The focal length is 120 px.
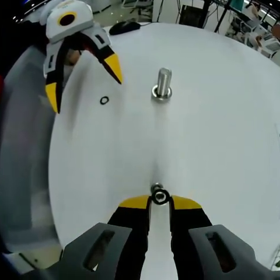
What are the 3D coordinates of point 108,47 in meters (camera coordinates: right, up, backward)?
(-0.055, 0.143, -0.149)

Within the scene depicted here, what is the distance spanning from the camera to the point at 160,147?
194mm

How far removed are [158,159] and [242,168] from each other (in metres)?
0.167

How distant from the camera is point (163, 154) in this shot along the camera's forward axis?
191mm

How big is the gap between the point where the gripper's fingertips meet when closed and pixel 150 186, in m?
0.057

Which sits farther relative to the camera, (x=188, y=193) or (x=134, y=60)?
(x=134, y=60)

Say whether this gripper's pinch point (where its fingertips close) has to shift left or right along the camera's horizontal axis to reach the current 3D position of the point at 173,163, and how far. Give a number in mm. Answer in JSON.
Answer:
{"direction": "right", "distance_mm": 32}

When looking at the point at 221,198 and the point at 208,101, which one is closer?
the point at 221,198

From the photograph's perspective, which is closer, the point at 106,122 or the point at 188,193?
the point at 188,193

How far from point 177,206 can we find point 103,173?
0.454 feet

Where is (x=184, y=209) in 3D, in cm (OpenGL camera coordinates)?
(3.2, -5.2, -7.7)

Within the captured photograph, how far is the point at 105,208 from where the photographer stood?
0.174 m

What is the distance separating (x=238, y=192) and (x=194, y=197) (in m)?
0.096

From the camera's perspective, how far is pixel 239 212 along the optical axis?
0.486 feet

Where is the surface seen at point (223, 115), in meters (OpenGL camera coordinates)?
(0.164, 0.051, -0.202)

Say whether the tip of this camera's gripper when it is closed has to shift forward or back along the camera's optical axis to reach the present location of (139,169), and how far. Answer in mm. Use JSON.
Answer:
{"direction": "forward", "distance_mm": 65}

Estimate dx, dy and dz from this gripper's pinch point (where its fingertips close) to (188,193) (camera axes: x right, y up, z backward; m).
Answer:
(0.054, -0.020, -0.049)

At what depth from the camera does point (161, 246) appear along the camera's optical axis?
149 mm

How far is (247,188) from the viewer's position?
15.9 centimetres

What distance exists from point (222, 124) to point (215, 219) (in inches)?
7.02

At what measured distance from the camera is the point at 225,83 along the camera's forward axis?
0.223m

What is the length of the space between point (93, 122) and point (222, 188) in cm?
25.9

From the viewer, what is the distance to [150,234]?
0.516 ft

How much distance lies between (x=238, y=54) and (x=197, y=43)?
0.185 metres

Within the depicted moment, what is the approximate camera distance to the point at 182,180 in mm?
178
